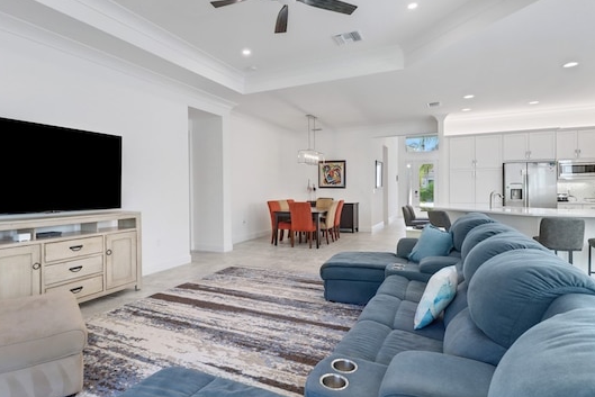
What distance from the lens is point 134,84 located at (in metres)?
4.52

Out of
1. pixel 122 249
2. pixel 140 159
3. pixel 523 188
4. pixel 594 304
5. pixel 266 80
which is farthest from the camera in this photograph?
pixel 523 188

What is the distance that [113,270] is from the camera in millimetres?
3647

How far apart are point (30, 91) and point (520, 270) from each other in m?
4.27

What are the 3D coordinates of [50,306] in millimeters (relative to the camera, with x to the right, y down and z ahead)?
(-1578, 688, 2093)

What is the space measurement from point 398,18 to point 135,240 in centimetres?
391

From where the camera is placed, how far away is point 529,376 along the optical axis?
64 cm

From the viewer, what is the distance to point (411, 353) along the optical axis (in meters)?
1.36

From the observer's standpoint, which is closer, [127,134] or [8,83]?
[8,83]

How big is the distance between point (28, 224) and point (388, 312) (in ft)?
9.99

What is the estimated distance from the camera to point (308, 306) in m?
3.45

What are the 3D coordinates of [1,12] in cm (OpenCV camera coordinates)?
(-266, -166, 300)

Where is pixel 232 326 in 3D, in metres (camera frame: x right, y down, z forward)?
(-0.57, 1.11, 2.93)

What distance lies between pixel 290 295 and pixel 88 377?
2.14 meters

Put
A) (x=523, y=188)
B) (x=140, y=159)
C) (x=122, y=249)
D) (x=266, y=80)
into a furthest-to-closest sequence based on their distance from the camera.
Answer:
(x=523, y=188)
(x=266, y=80)
(x=140, y=159)
(x=122, y=249)

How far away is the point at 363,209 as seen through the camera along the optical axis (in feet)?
30.9

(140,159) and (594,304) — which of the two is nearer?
(594,304)

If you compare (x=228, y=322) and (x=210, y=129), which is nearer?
(x=228, y=322)

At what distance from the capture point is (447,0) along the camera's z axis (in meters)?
3.66

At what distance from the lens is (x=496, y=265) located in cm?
139

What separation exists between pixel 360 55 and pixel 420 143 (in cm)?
1006

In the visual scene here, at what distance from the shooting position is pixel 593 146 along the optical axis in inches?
282

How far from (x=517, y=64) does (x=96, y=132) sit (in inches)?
211
